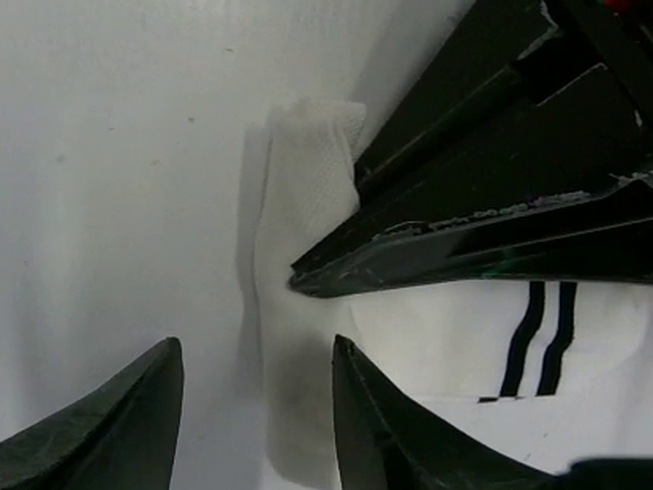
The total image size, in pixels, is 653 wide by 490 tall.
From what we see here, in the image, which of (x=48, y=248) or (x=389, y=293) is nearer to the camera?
(x=48, y=248)

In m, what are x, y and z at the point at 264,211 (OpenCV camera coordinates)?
(-0.016, -0.008, 0.157)

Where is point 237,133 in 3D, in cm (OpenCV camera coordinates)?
(-2.2, -2.7, 15.2)

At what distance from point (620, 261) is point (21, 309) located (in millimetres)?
145

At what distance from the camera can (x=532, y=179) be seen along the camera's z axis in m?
0.114

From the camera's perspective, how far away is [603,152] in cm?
10.7

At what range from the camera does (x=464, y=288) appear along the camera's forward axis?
0.618 ft

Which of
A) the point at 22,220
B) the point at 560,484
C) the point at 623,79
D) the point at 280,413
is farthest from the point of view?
the point at 280,413

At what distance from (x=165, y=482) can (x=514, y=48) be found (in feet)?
0.367

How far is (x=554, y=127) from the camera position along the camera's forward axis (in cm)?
11.4

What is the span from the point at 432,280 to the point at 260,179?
50mm

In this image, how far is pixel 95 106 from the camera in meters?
0.138

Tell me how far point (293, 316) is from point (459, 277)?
4.3 cm

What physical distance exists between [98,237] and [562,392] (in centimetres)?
16.2

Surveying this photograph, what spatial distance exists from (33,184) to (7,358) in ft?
0.144

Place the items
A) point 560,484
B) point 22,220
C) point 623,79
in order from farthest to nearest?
1. point 22,220
2. point 623,79
3. point 560,484

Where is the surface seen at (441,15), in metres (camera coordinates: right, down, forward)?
(0.029, -0.058, 0.164)

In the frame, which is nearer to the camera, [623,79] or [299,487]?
[623,79]

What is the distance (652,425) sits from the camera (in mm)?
241

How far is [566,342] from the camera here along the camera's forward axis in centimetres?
21.0

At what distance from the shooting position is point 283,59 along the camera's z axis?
15.1cm

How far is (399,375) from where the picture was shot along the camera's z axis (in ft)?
0.625

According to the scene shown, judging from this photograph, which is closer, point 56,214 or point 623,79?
point 623,79
